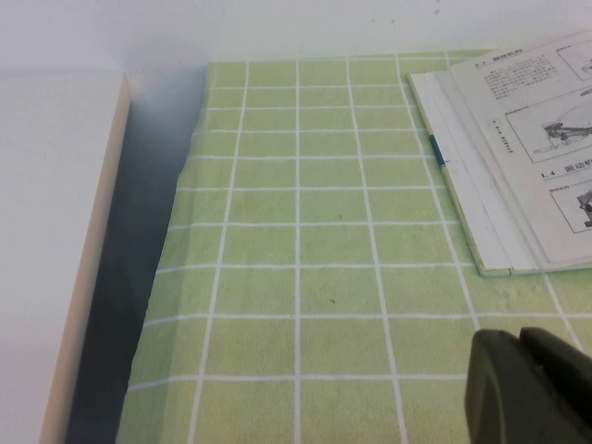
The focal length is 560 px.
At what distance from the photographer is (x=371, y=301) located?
1.108 feet

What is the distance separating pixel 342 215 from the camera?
1.310 ft

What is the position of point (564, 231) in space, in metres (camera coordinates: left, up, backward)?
(-0.177, -0.001, -0.367)

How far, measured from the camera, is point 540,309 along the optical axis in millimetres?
329

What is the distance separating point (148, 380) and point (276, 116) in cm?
28.2

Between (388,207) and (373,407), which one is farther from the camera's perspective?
(388,207)

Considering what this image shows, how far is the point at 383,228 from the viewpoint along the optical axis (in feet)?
1.271

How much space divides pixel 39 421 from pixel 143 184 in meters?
0.427

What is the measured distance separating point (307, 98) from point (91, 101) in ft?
0.679

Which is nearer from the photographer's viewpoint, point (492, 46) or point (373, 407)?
point (373, 407)

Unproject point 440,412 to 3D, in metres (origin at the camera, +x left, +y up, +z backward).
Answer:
(-0.074, -0.092, -0.282)

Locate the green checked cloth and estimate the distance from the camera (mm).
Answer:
(305,277), 354 mm

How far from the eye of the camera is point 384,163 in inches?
17.54

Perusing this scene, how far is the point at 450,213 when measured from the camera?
0.397 meters

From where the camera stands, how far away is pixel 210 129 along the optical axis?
493 mm

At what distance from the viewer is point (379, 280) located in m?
0.350

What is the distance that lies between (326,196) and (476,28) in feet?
0.920
